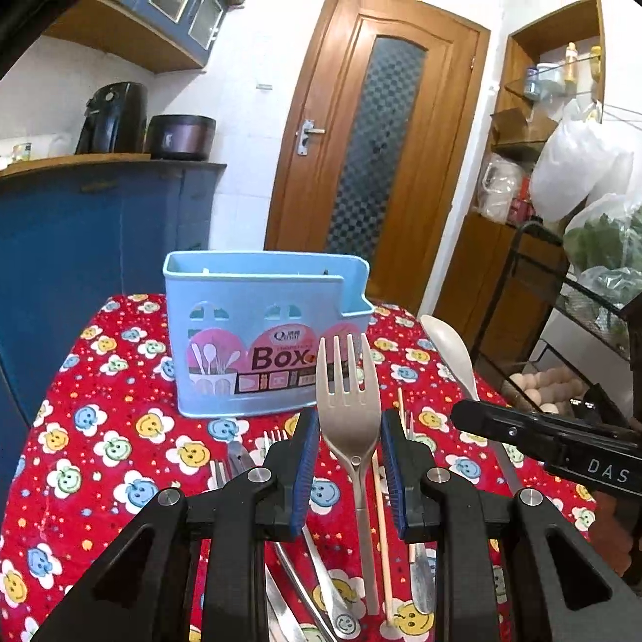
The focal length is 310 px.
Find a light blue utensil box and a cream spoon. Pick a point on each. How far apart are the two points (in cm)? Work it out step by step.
Light blue utensil box: pixel (260, 341), depth ≈ 24.2 cm
Cream spoon: pixel (450, 348), depth ≈ 17.6 cm
Gap in the image plane ≈ 13.4 cm
Depth gap = 24.2 - 17.6 = 6.6 cm
Total distance = √(gap in the image plane² + depth gap²) = √(13.4² + 6.6²) = 14.9 cm
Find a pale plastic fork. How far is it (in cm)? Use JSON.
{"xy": [346, 400], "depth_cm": 12.4}
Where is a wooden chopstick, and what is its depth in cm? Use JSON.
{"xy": [381, 519], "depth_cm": 20.8}
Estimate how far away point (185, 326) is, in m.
0.213
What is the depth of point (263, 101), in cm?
107.7
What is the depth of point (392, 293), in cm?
161.0
